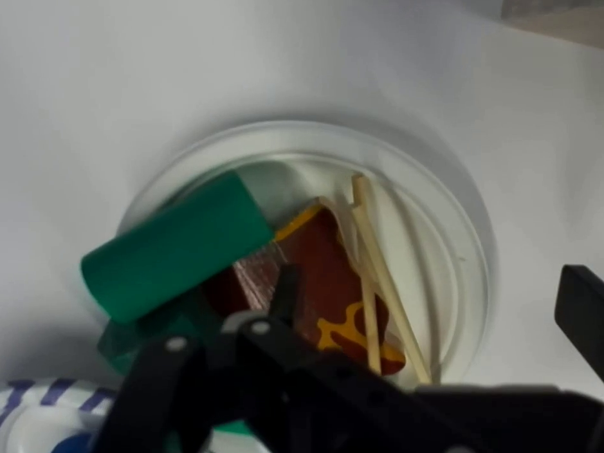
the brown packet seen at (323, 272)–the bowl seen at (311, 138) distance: 2.1 inches.
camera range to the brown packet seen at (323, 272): 7.3 inches.
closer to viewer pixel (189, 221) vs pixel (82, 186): Pixel (189, 221).
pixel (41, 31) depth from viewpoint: 7.2 inches.
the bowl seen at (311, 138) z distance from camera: 7.0 inches.
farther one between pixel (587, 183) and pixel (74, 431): Pixel (74, 431).
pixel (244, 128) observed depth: 7.0 inches.
